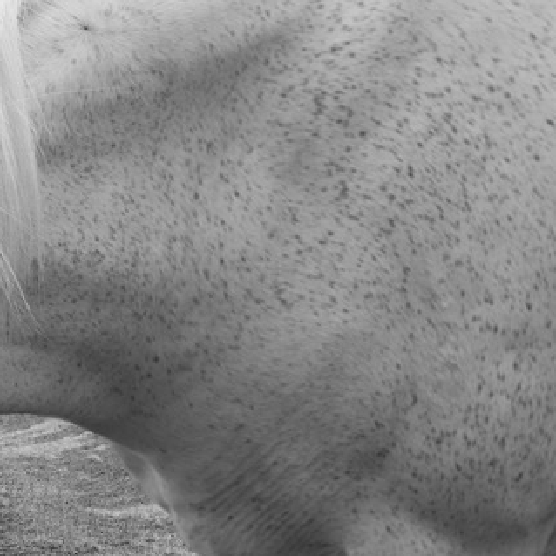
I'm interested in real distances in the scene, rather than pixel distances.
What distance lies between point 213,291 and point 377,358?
41cm

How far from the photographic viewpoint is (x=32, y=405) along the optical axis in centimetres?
262

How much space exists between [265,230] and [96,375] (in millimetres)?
538

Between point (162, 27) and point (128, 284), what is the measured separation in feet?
2.06

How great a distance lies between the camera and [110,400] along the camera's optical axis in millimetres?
2665

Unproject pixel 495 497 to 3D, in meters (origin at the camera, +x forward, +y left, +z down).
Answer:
(2.40, -0.46, 0.47)

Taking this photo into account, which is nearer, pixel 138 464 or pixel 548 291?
pixel 548 291

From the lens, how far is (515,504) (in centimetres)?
243

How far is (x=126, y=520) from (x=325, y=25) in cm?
1192

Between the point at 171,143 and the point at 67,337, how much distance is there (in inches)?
20.5

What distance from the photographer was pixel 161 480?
2792mm

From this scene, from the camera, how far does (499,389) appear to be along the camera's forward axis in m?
2.41

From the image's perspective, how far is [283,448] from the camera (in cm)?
247

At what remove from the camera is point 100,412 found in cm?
269

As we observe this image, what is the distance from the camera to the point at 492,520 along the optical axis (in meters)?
2.41

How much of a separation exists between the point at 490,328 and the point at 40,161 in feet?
3.51

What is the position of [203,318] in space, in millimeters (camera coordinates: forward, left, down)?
(2555, 173, 92)

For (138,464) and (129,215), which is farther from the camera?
(138,464)

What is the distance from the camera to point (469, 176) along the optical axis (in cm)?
251

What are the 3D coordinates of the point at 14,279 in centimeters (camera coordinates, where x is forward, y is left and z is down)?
(235, 56, 0)
